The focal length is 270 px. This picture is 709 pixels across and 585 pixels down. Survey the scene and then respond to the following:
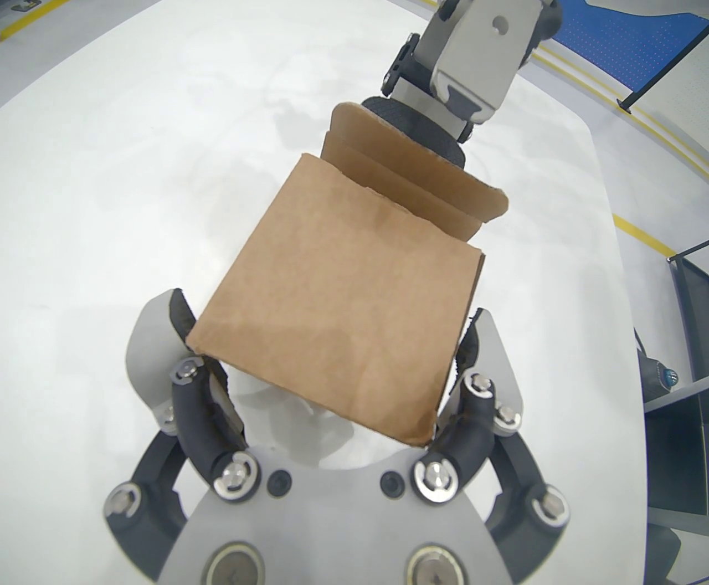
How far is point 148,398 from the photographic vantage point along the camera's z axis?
8.0cm

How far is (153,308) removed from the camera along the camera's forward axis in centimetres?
9.4

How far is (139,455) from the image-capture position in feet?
0.385

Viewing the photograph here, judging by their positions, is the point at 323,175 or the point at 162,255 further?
the point at 162,255

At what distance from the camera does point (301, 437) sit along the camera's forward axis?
0.459 feet

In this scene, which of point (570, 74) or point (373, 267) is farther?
point (570, 74)

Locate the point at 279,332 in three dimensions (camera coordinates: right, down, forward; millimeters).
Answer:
(-20, 12, 89)

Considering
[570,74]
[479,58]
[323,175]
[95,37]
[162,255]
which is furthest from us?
[570,74]

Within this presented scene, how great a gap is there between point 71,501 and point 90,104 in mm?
259

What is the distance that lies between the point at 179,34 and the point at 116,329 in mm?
292

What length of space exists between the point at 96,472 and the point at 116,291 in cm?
9.0

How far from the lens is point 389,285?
101 millimetres

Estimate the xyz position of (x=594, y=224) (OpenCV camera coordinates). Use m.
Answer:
(0.308, -0.088, 0.301)

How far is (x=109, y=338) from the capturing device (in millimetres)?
133

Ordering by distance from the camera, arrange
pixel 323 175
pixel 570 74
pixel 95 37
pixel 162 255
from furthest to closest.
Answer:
pixel 570 74 → pixel 95 37 → pixel 162 255 → pixel 323 175

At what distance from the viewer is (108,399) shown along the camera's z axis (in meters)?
0.123

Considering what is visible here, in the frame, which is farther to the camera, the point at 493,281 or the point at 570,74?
the point at 570,74

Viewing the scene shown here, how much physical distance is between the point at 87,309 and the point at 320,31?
372 mm

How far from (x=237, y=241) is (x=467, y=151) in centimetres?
26.1

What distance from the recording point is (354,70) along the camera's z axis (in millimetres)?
279

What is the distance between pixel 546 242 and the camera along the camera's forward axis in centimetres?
26.1

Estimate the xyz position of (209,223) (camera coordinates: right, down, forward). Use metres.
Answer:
(-0.085, -0.048, 0.172)

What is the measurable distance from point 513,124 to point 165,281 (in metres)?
0.432
